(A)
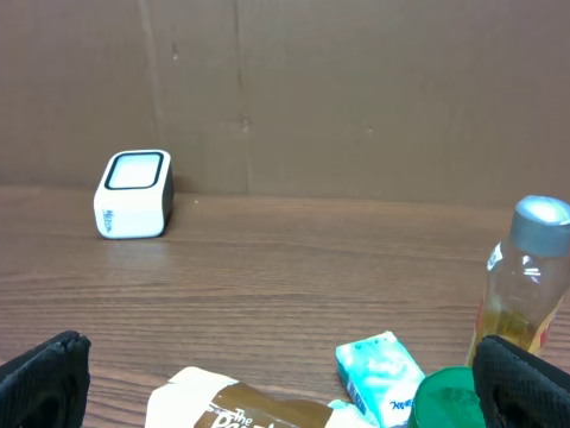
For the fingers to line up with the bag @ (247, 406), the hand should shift 27mm left.
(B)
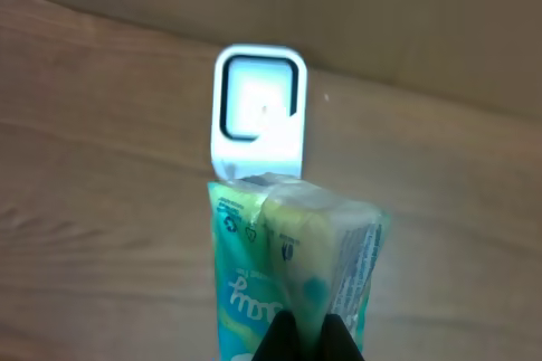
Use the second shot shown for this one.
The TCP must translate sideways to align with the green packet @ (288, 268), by 7mm left.
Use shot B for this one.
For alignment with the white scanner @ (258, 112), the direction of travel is left.
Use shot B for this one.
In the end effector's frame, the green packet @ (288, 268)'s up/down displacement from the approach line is 18mm up.
